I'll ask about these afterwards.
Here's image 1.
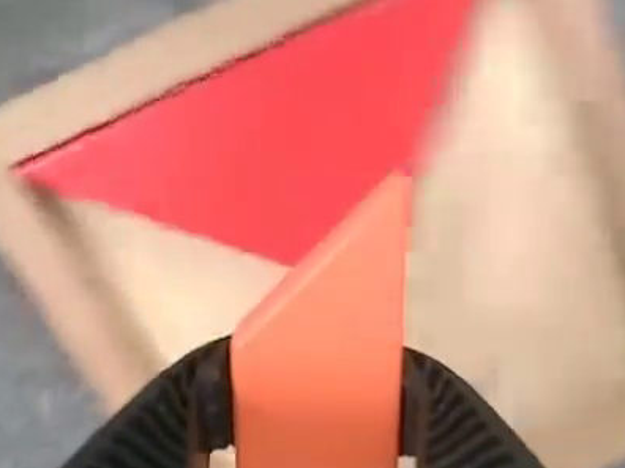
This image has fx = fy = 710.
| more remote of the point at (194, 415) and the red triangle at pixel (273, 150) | the red triangle at pixel (273, 150) |
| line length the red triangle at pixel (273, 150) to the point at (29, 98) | 0.046 m |
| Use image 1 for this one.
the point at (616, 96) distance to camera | 0.149 m |
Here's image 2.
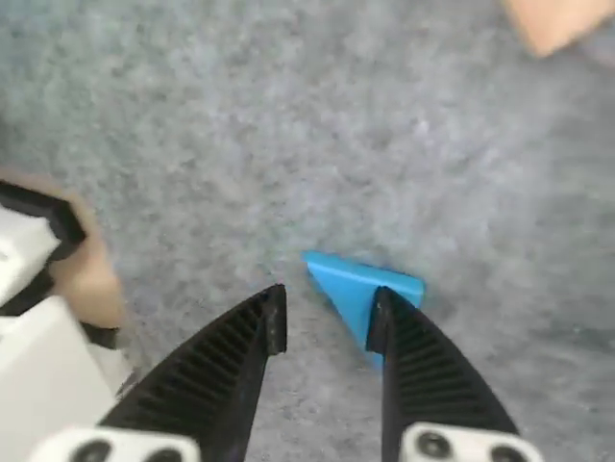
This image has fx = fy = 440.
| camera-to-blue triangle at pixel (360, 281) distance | 0.123 m |
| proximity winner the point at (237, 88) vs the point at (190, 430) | the point at (190, 430) |
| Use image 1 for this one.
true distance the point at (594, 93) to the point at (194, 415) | 0.104 m |
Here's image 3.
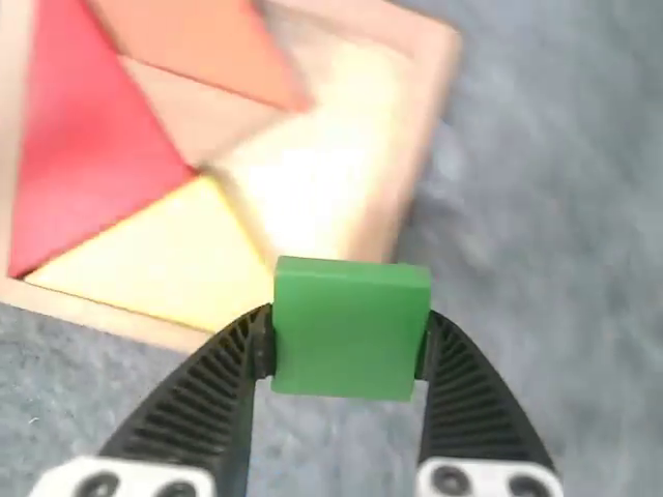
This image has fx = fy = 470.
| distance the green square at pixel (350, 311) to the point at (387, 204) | 0.049 m |
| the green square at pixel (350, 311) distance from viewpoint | 0.115 m |
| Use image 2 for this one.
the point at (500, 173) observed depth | 0.110 m |
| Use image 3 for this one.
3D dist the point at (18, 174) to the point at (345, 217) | 0.105 m |
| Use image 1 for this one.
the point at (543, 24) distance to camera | 0.144 m |
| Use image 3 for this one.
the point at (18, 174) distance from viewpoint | 0.150 m |
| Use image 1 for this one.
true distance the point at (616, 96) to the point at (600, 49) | 0.011 m |
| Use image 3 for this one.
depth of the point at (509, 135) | 0.152 m |
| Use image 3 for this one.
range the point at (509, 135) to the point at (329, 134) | 0.058 m |
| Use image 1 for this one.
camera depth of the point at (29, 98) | 0.134 m |
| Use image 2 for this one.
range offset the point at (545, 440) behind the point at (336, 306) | 0.023 m |
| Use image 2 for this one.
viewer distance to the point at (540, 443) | 0.153 m |
